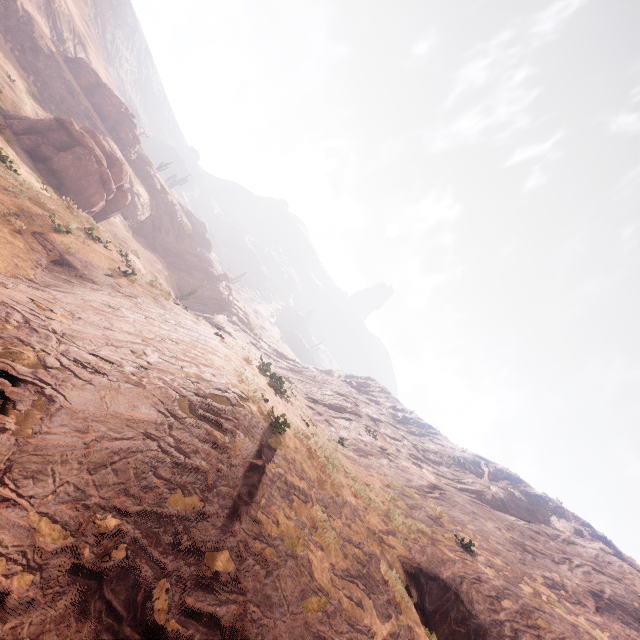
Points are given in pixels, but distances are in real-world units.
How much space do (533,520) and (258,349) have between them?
37939mm

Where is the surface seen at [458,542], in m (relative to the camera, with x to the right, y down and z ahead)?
(5.42, 8.71, 12.52)

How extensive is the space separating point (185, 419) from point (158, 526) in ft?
6.54

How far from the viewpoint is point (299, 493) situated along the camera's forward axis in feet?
24.5

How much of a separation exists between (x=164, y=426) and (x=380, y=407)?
141 ft

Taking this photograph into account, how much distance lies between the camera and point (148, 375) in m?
6.55

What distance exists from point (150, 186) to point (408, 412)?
57017 mm

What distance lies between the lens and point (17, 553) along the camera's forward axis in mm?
3346

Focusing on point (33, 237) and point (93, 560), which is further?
point (33, 237)

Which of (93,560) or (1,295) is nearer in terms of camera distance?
(93,560)

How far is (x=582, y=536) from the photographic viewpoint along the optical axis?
83.7 feet

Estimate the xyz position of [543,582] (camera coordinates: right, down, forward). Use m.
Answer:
(9.60, 11.28, 13.75)

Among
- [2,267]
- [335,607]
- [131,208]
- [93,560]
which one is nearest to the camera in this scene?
[93,560]

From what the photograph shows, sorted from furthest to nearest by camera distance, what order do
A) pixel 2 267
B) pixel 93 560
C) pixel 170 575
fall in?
pixel 2 267 → pixel 170 575 → pixel 93 560

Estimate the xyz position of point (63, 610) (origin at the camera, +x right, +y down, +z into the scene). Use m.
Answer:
(-2.69, 3.05, 3.36)

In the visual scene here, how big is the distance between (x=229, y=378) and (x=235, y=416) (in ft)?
4.77

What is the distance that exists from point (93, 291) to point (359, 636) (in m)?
11.5

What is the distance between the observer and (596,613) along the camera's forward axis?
13570 mm

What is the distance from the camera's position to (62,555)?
361 centimetres

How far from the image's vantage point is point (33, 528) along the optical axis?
3572 mm

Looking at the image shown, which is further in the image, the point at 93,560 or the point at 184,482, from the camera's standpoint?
the point at 184,482

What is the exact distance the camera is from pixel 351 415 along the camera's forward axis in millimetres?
29375

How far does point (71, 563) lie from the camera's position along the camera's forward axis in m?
3.63
